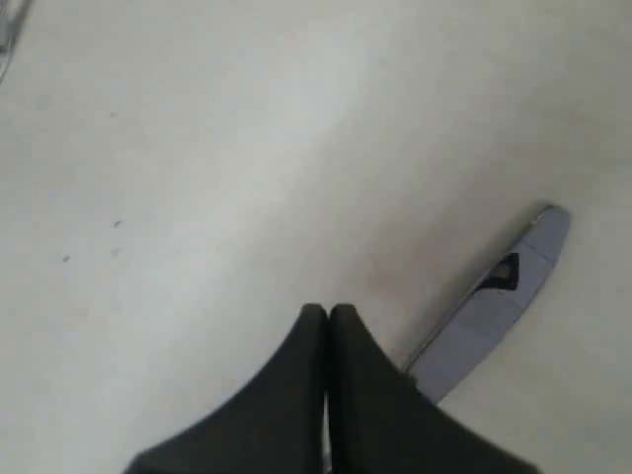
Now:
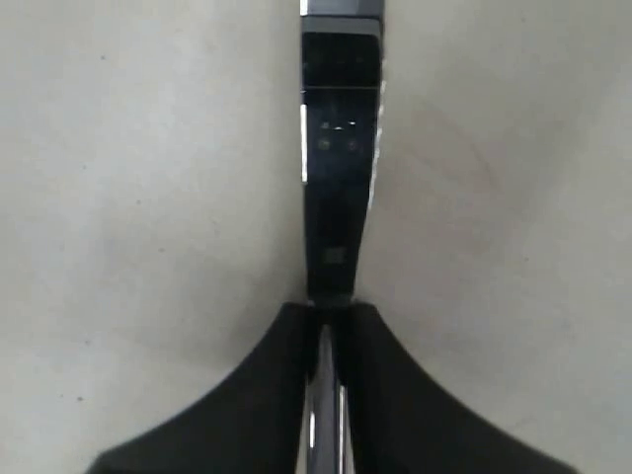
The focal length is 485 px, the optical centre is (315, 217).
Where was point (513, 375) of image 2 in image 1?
out of view
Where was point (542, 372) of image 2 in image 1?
out of view
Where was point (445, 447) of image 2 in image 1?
on the gripper
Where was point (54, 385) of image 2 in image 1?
out of view
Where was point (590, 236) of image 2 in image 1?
out of view
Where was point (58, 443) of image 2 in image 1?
out of view
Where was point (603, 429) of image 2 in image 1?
out of view
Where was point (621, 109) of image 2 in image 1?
out of view
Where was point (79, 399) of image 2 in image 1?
out of view
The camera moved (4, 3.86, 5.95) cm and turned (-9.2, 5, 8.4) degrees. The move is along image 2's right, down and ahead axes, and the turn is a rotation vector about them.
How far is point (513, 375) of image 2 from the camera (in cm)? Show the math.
In image 1: out of view, so can't triangulate
Depth ≈ 12.4 cm
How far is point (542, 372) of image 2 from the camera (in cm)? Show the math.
In image 1: out of view, so can't triangulate
Depth ≈ 12.4 cm
